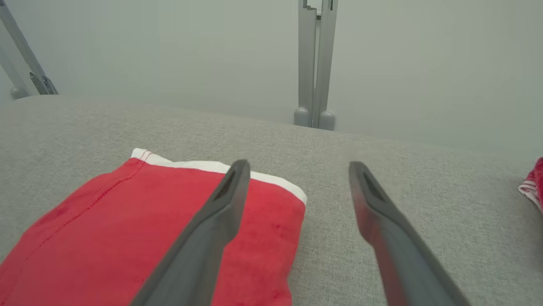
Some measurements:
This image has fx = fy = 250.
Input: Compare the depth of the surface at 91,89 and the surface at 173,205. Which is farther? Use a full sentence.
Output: Of the surface at 91,89 and the surface at 173,205, the one with the larger depth is the surface at 91,89.
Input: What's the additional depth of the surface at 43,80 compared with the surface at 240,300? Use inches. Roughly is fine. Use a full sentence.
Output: Compared with the surface at 240,300, the surface at 43,80 is farther from the lens by 32 inches.
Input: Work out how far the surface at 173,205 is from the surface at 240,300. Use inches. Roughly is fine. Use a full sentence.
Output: The real-world distance between the surface at 173,205 and the surface at 240,300 is approximately 3 inches.
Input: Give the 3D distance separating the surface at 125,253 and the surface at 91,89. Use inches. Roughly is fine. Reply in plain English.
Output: Straight-line distance, the surface at 125,253 to the surface at 91,89: 38 inches.
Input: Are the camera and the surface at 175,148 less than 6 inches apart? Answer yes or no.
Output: No
